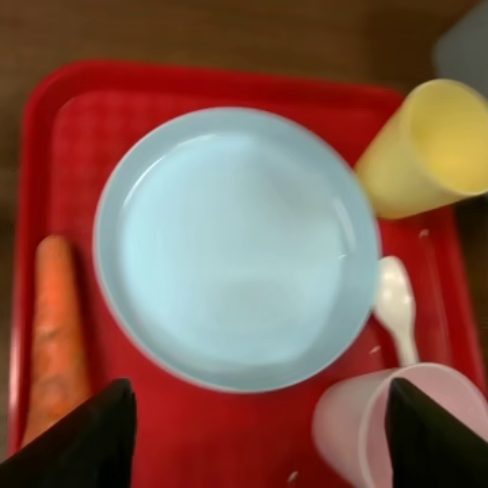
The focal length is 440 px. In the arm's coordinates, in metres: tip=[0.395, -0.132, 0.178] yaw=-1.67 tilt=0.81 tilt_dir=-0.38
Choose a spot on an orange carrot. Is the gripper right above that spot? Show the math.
Orange carrot: at (57, 377)
Where the gripper would land: (176, 390)
Gap right in the picture ≈ -0.063 m
Gap up in the picture ≈ 0.006 m
Picture right, in the arm's axes = (cos(yaw), sin(yaw)) = (cos(-1.67), sin(-1.67)) = (-0.099, -0.995)
Picture up, in the arm's axes = (-sin(yaw), cos(yaw)) = (0.995, -0.099)
Move = gap right × picture right + gap up × picture up = -0.063 × (-0.099, -0.995) + 0.006 × (0.995, -0.099) = (0.012, 0.062) m
Goal = tip + move = (0.395, -0.132) + (0.012, 0.062) = (0.407, -0.070) m
Length of the move = √(0.012² + 0.062²) = 0.063 m
Lined up (within 0.02 m)? 0.063 ≥ 0.02, so no
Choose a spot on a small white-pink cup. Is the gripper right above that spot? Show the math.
Small white-pink cup: at (350, 438)
Where the gripper would land: (176, 390)
Gap right in the picture ≈ 0.077 m
Gap up in the picture ≈ -0.020 m
Picture right, in the arm's axes = (cos(yaw), sin(yaw)) = (cos(-1.67), sin(-1.67)) = (-0.099, -0.995)
Picture up, in the arm's axes = (-sin(yaw), cos(yaw)) = (0.995, -0.099)
Move = gap right × picture right + gap up × picture up = 0.077 × (-0.099, -0.995) + (-0.020) × (0.995, -0.099) = (-0.028, -0.075) m
Goal = tip + move = (0.395, -0.132) + (-0.028, -0.075) = (0.367, -0.207) m
Length of the move = √((-0.028)² + (-0.075)²) = 0.080 m
Lined up (within 0.02 m)? 0.080 ≥ 0.02, so no
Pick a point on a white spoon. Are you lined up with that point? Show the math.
White spoon: at (395, 298)
Where the gripper would land: (176, 390)
Gap right in the picture ≈ 0.146 m
Gap up in the picture ≈ 0.063 m
Picture right, in the arm's axes = (cos(yaw), sin(yaw)) = (cos(-1.67), sin(-1.67)) = (-0.099, -0.995)
Picture up, in the arm's axes = (-sin(yaw), cos(yaw)) = (0.995, -0.099)
Move = gap right × picture right + gap up × picture up = 0.146 × (-0.099, -0.995) + 0.063 × (0.995, -0.099) = (0.048, -0.152) m
Goal = tip + move = (0.395, -0.132) + (0.048, -0.152) = (0.443, -0.284) m
Length of the move = √(0.048² + (-0.152)²) = 0.159 m
Lined up (within 0.02 m)? 0.159 ≥ 0.02, so no
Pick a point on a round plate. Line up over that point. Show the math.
Round plate: at (235, 239)
Where the gripper would land: (176, 390)
Gap right in the picture ≈ 0.032 m
Gap up in the picture ≈ 0.097 m
Picture right, in the arm's axes = (cos(yaw), sin(yaw)) = (cos(-1.67), sin(-1.67)) = (-0.099, -0.995)
Picture up, in the arm's axes = (-sin(yaw), cos(yaw)) = (0.995, -0.099)
Move = gap right × picture right + gap up × picture up = 0.032 × (-0.099, -0.995) + 0.097 × (0.995, -0.099) = (0.093, -0.041) m
Goal = tip + move = (0.395, -0.132) + (0.093, -0.041) = (0.488, -0.173) m
Length of the move = √(0.093² + (-0.041)²) = 0.102 m
Already lined up (within 0.02 m)? 0.102 ≥ 0.02, so no
